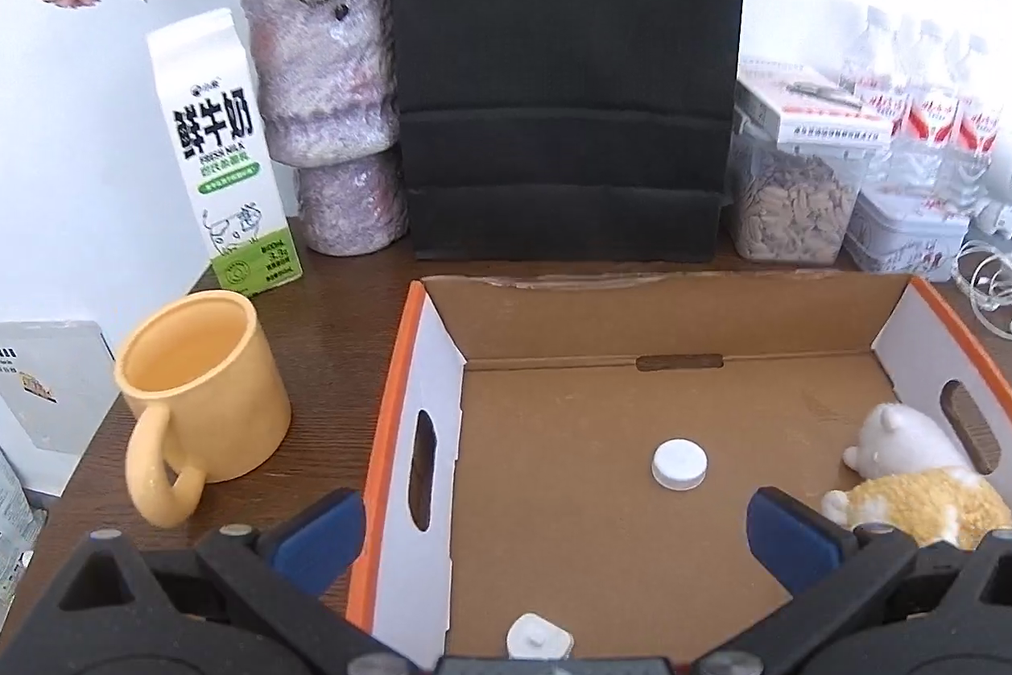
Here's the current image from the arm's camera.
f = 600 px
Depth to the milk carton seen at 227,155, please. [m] The camera is 0.387 meters from the milk carton seen at 227,155.
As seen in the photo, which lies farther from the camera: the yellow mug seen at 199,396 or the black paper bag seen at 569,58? The black paper bag is the more distant one.
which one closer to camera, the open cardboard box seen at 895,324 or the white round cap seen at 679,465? The white round cap is the nearer one.
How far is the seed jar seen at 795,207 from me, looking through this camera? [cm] The depth is 45.8 centimeters.
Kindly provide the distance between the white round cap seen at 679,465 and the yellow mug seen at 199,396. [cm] 25.9 centimeters
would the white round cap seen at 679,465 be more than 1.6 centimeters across yes
